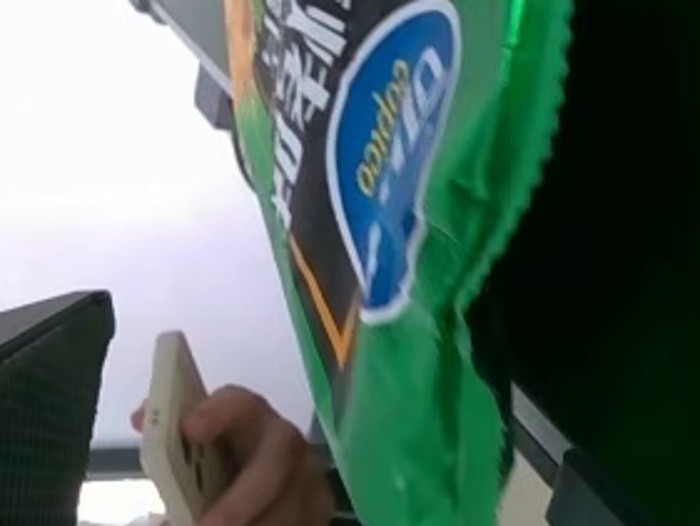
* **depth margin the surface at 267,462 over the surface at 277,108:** 31.1 cm
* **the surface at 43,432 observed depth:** 8.2 cm
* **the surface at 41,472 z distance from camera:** 8.2 cm
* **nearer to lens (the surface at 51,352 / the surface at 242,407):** The surface at 51,352
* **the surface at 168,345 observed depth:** 47.6 cm
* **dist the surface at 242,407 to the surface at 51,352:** 42.2 cm
